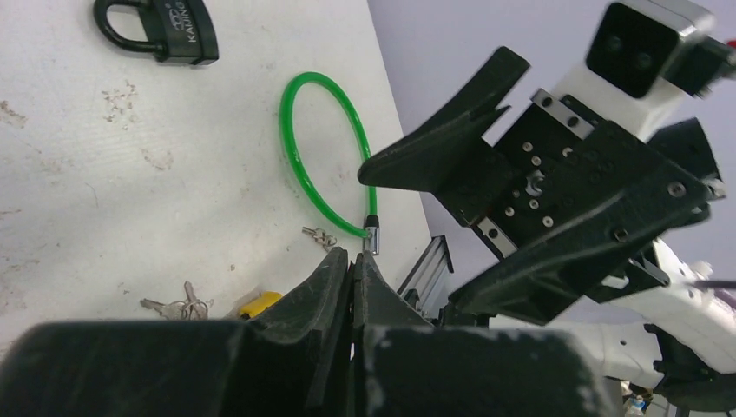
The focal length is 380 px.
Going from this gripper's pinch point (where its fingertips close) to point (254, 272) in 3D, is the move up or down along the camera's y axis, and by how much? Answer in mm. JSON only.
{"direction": "down", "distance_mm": 41}

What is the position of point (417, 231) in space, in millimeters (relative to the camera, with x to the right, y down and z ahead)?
(99, 36, 734)

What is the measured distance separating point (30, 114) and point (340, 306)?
24.9 cm

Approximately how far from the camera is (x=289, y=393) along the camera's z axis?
0.177 feet

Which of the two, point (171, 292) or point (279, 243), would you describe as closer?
point (171, 292)

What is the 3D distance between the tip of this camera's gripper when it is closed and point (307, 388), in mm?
92

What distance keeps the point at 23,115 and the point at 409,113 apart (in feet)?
2.075

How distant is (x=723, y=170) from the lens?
1.869 ft

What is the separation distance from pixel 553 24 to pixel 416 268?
0.473 meters

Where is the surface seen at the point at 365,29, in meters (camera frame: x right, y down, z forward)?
(0.000, -0.319, 0.650)

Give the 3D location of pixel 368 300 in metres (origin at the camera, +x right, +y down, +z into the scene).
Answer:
(0.001, 0.021, 0.092)

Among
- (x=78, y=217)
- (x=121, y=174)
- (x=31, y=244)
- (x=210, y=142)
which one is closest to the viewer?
(x=31, y=244)

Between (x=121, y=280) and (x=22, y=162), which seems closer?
(x=22, y=162)

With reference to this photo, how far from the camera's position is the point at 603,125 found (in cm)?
19.7

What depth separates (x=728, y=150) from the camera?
0.559 meters

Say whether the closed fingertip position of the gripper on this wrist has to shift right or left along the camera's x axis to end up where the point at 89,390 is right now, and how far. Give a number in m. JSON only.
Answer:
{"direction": "left", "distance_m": 0.018}

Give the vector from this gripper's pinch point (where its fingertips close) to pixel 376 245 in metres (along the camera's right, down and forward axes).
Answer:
(0.020, 0.030, 0.396)

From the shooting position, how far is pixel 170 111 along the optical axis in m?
0.309

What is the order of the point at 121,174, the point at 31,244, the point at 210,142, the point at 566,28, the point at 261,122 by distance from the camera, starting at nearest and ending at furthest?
the point at 31,244 → the point at 121,174 → the point at 210,142 → the point at 261,122 → the point at 566,28

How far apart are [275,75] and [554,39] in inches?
18.50

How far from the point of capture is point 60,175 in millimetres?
236

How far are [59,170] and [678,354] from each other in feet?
1.987

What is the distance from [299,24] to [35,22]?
0.988 feet

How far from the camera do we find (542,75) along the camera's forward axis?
2.093 ft

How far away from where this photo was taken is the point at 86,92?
0.255 metres

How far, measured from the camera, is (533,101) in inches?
8.81

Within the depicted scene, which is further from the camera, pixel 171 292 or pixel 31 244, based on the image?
pixel 171 292
